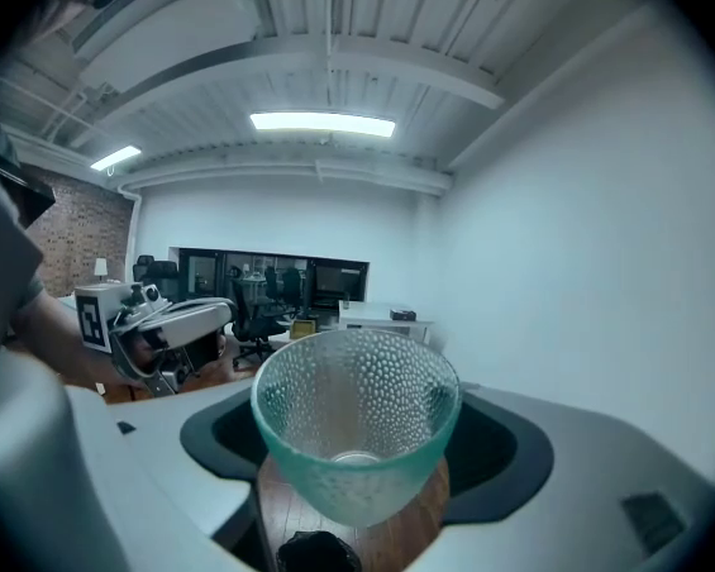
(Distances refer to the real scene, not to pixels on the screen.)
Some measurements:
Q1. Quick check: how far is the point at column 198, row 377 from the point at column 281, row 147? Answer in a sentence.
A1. distance from the point at column 198, row 377 to the point at column 281, row 147 is roughly 2.80 m

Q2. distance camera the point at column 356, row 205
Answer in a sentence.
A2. Looking through the camera, the point at column 356, row 205 is about 2.49 m away.

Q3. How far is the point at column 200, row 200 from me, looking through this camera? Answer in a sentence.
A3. The point at column 200, row 200 lies at roughly 2.40 m from the camera.

